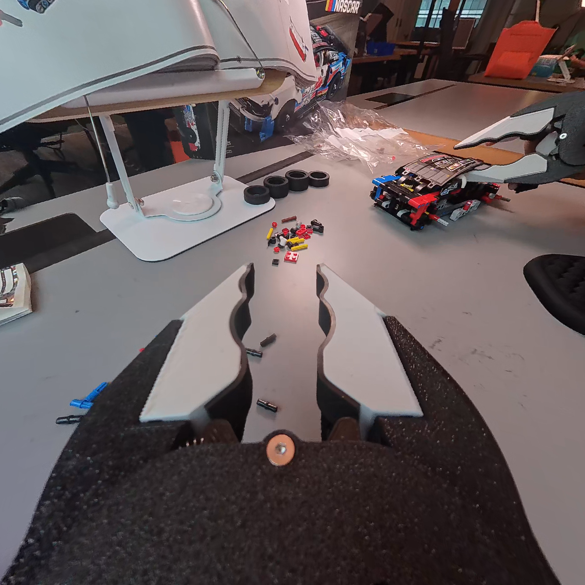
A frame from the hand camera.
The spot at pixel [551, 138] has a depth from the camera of 30.8 cm.
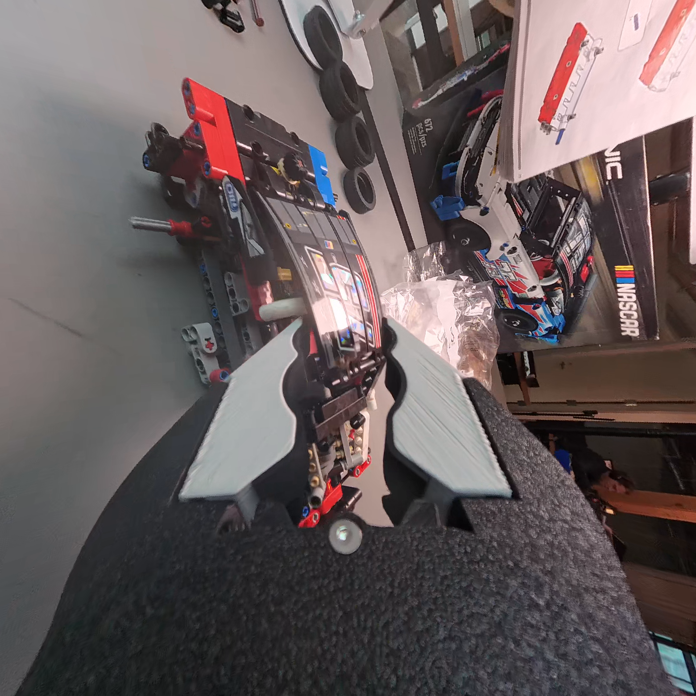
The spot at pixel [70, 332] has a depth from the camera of 11.6 cm.
